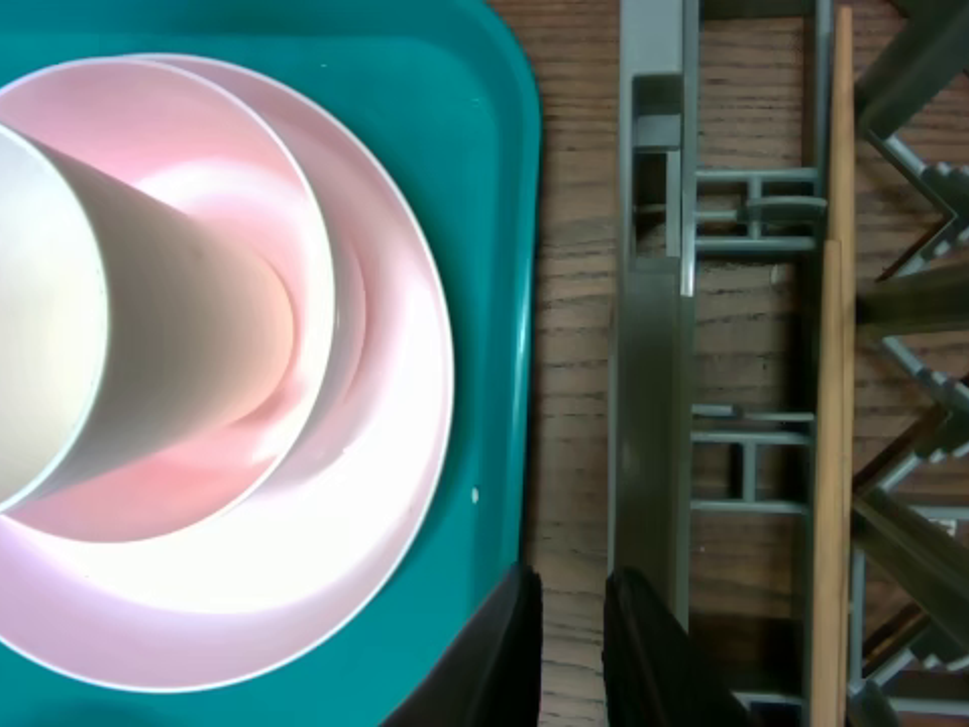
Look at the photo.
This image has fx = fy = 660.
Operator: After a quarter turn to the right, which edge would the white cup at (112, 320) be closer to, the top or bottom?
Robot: top
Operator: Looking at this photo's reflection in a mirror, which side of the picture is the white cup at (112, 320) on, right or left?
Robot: right
